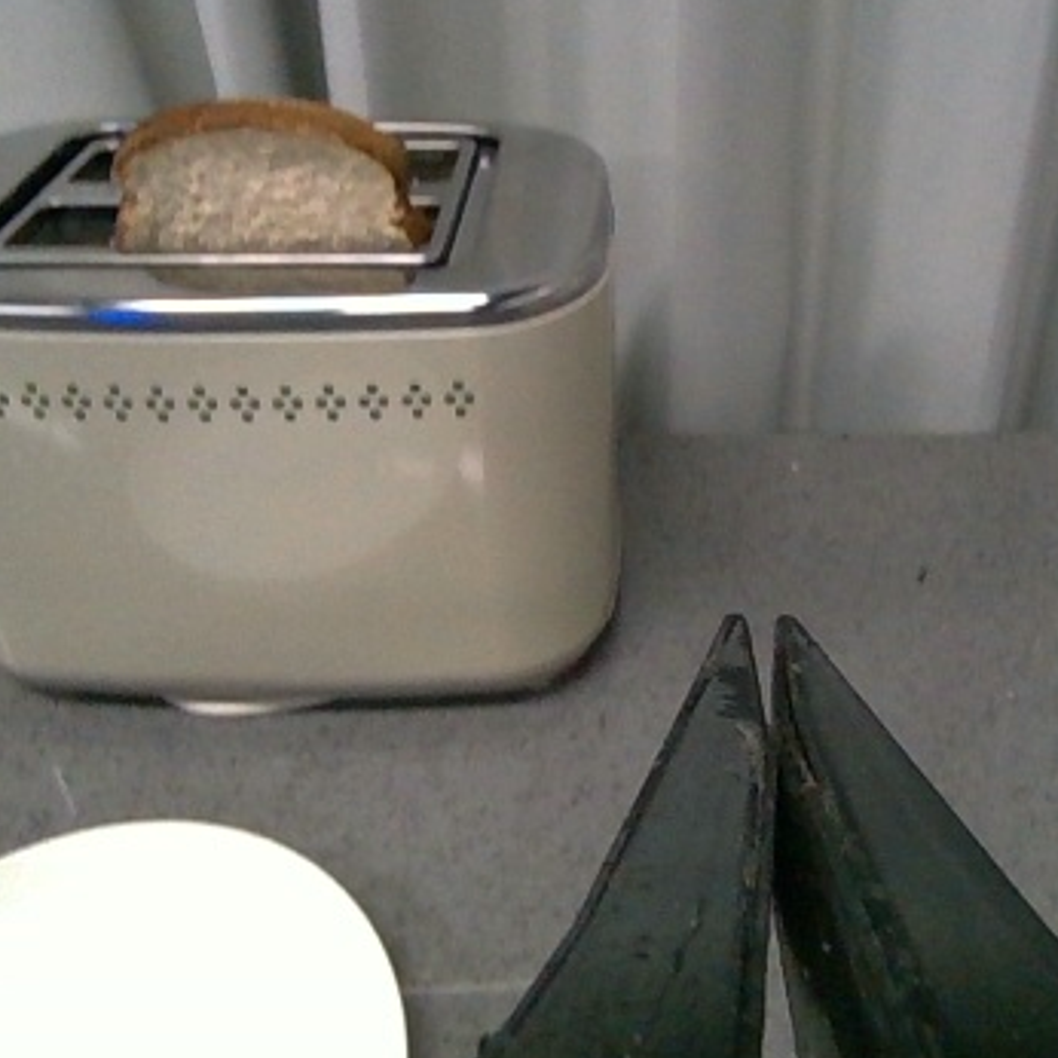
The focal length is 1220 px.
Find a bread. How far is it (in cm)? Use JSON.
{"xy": [270, 175], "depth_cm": 38.1}
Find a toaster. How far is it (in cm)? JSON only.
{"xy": [230, 481], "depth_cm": 40.0}
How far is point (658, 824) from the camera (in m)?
0.074
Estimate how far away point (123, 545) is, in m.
0.416
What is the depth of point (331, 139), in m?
0.373
